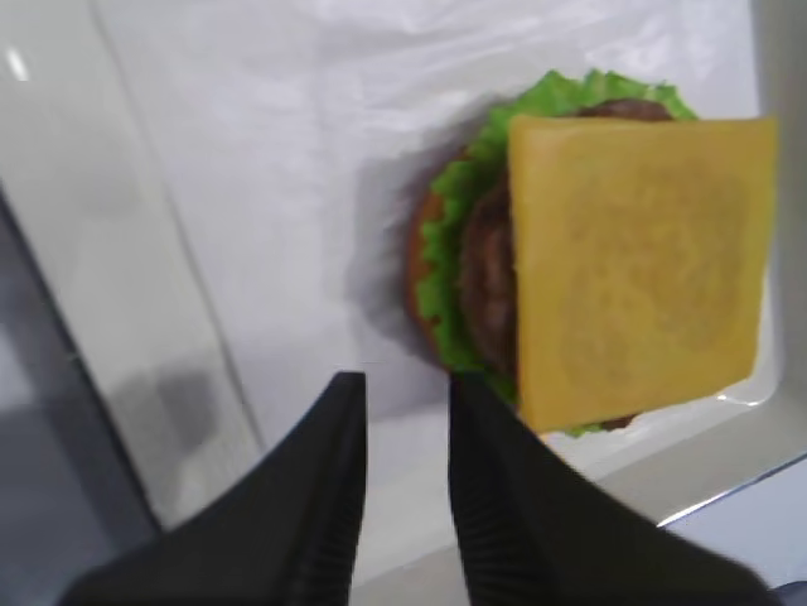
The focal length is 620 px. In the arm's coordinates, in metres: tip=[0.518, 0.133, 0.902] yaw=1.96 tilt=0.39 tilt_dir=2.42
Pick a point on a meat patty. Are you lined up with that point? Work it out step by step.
Meat patty: pixel (486, 258)
Going straight down, the gripper lands at: (321, 317)
Gap right in the image ≈ 0.035 m
Gap up in the image ≈ 0.024 m
Image right, in the arm's axes = (cos(yaw), sin(yaw)) = (cos(1.96), sin(1.96)) = (-0.379, 0.925)
Image up, in the arm's axes = (-sin(yaw), cos(yaw)) = (-0.925, -0.379)
Move = gap right × image right + gap up × image up = 0.035 × (-0.379, 0.925) + 0.024 × (-0.925, -0.379) = (-0.035, 0.023) m
Goal = tip + move = (0.518, 0.133) + (-0.035, 0.023) = (0.483, 0.156) m
Length of the move = √((-0.035)² + 0.023²) = 0.042 m
Lined up (within 0.02 m)? 0.042 ≥ 0.02, so no
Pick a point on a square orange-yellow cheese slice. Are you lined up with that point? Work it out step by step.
Square orange-yellow cheese slice: pixel (643, 220)
Going straight down, the gripper lands at: (321, 317)
Gap right in the image ≈ 0.078 m
Gap up in the image ≈ 0.032 m
Image right, in the arm's axes = (cos(yaw), sin(yaw)) = (cos(1.96), sin(1.96)) = (-0.379, 0.925)
Image up, in the arm's axes = (-sin(yaw), cos(yaw)) = (-0.925, -0.379)
Move = gap right × image right + gap up × image up = 0.078 × (-0.379, 0.925) + 0.032 × (-0.925, -0.379) = (-0.059, 0.060) m
Goal = tip + move = (0.518, 0.133) + (-0.059, 0.060) = (0.459, 0.193) m
Length of the move = √((-0.059)² + 0.060²) = 0.084 m
Lined up (within 0.02 m)? 0.084 ≥ 0.02, so no
